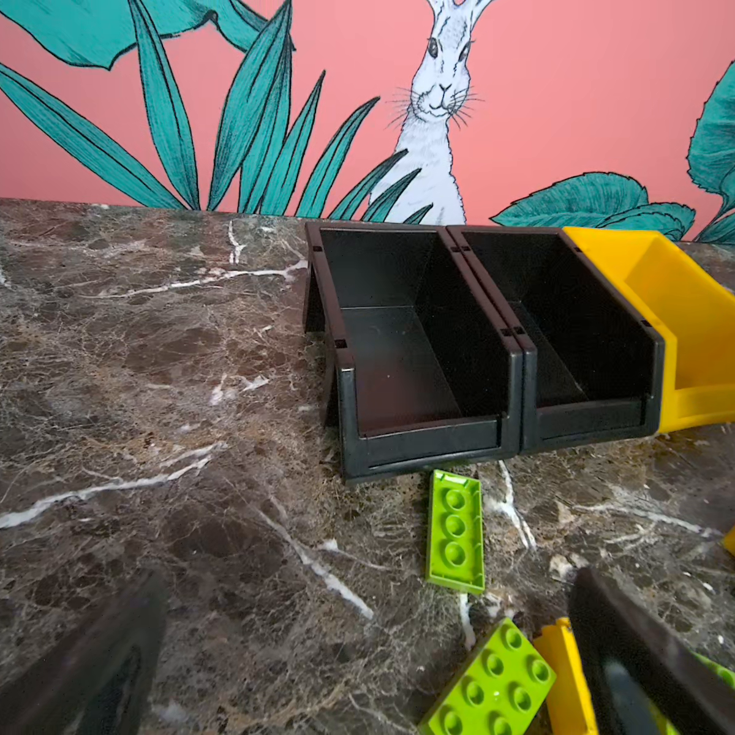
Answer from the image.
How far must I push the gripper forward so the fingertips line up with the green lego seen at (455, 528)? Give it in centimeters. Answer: 12.0
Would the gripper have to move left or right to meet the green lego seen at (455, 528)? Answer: right
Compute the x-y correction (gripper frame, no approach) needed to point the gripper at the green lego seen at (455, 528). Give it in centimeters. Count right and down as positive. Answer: [5.9, 11.6]
